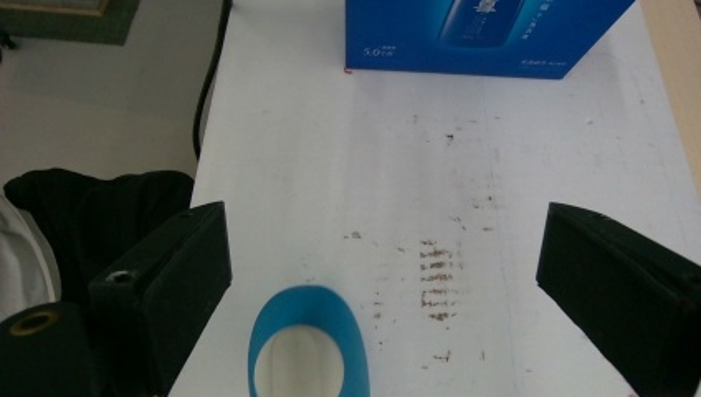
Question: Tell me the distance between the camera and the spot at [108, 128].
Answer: I'd say 1.118m.

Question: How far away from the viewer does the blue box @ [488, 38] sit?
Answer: Its depth is about 0.351m.

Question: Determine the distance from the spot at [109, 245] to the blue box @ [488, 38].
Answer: That's roughly 0.481m.

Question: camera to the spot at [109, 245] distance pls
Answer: Approximately 0.428m.

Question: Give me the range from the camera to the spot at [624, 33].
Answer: 0.424m from the camera.

